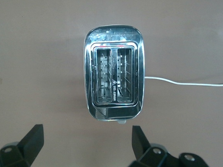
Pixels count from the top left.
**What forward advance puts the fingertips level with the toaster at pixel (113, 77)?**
Something like 23 cm.

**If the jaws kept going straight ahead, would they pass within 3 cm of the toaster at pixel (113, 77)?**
No.

